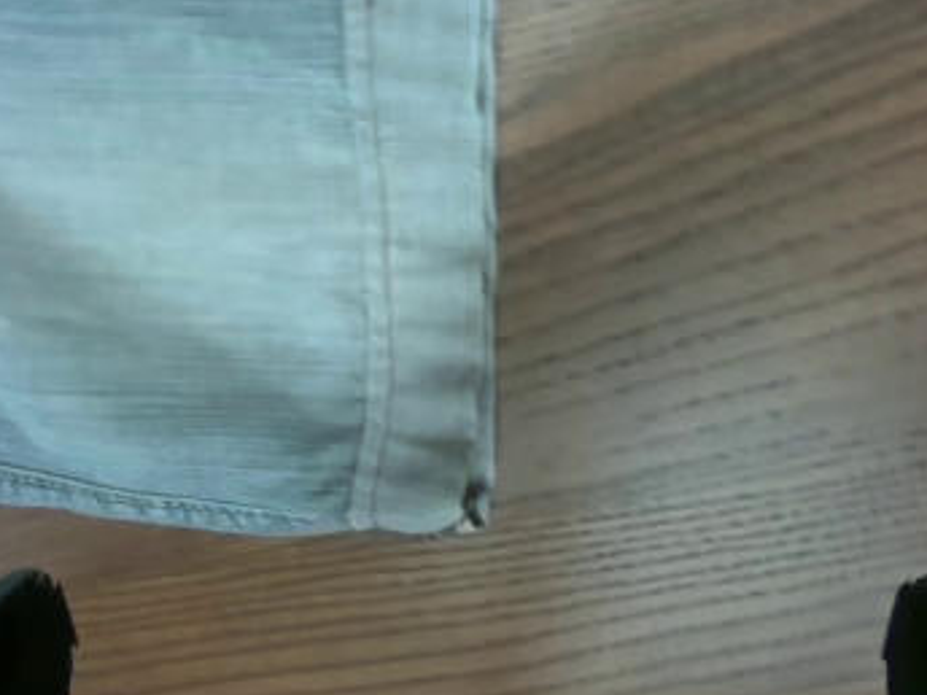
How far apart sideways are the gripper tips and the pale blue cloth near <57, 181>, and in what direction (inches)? That's 4.7 inches left.
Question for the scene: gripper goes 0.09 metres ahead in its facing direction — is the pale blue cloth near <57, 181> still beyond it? yes
